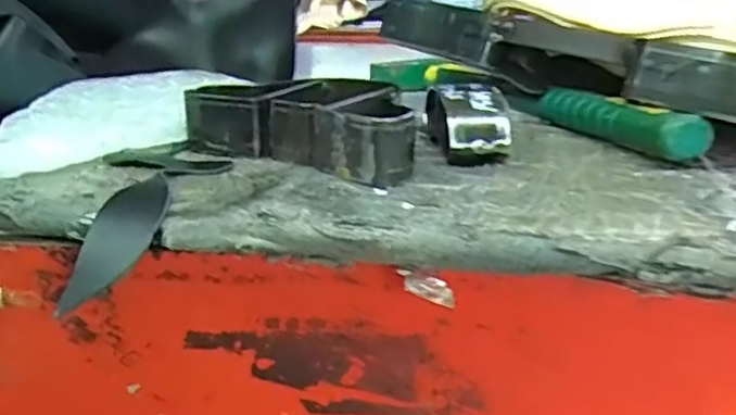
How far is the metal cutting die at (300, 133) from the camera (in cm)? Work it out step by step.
Edge pixels: (186, 116), (416, 137)
Physical span ≈ 12.8 cm
Span in pixels = sqrt((416 - 186)^2 + (137 - 116)^2) = 231 px
Focal length ≈ 720 px
Distance from the camera = focal length * physical span / span in pixels = 720 * 12.8 / 231 = 39.9 cm
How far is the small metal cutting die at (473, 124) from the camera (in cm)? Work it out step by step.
Edge pixels: (425, 123), (511, 123)
Physical span ≈ 4.5 cm
Span in pixels = 511 - 425 = 86 px
Distance from the camera = focal length * physical span / span in pixels = 720 * 4.5 / 86 = 37.7 cm
